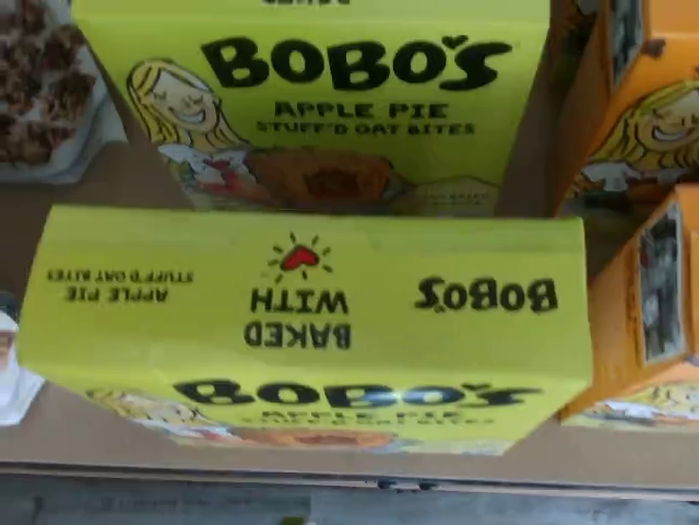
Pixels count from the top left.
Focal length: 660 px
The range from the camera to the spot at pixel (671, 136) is 0.250 metres.
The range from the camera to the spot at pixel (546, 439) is 0.311 metres.
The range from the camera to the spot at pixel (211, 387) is 0.187 metres.
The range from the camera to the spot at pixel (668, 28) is 0.202 metres.
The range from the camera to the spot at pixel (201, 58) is 0.229 metres.
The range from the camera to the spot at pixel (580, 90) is 0.287 metres.
